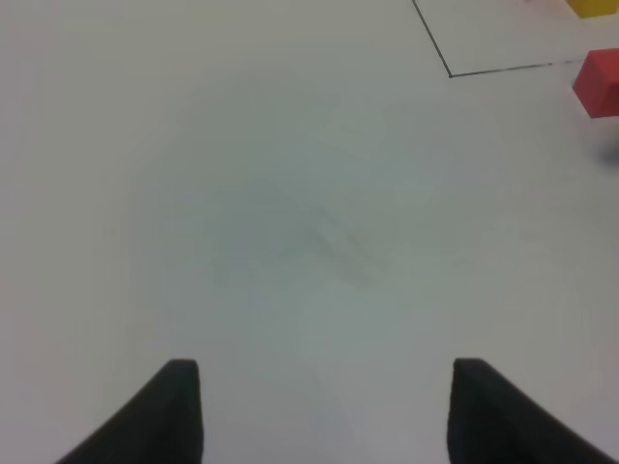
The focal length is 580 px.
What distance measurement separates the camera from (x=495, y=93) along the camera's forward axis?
519 mm

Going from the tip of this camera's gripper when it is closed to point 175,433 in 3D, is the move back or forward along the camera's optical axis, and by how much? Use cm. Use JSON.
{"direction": "back", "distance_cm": 2.2}

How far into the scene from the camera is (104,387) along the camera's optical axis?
0.344 metres

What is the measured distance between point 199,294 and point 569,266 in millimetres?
254

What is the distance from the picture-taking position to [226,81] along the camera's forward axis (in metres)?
0.511

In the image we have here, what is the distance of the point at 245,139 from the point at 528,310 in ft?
0.813

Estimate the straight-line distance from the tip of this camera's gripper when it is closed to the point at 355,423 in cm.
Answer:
22.6

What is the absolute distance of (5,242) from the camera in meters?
0.402

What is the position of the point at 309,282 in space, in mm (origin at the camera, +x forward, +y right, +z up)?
(393, -3, -32)

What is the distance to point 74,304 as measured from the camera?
14.82 inches

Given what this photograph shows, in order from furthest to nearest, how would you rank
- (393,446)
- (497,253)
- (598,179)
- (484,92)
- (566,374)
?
(484,92) > (598,179) > (497,253) > (566,374) > (393,446)

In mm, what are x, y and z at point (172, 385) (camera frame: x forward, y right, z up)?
(105, -25, -27)

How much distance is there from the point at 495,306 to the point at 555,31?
33.6 cm

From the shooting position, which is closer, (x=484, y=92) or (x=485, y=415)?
(x=485, y=415)

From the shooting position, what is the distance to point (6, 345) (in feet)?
1.173

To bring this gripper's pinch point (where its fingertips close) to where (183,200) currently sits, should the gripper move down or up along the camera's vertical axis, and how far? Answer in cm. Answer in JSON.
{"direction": "up", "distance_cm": 5.6}

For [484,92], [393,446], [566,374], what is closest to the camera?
[393,446]

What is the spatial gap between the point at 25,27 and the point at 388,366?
44.7 cm

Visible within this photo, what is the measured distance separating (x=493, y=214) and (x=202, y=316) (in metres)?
0.224

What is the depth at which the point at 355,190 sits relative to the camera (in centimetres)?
44.4

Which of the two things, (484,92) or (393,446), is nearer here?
(393,446)

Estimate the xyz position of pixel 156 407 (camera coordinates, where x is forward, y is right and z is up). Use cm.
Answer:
(9.7, -2.6, -2.8)

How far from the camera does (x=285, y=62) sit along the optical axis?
53.0 centimetres

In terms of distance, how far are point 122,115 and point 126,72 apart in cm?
5.4

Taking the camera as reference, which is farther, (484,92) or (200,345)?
(484,92)

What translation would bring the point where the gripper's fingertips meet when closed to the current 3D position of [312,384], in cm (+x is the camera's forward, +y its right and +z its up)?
(22.5, -0.5, -5.8)

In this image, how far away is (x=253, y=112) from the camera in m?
0.489
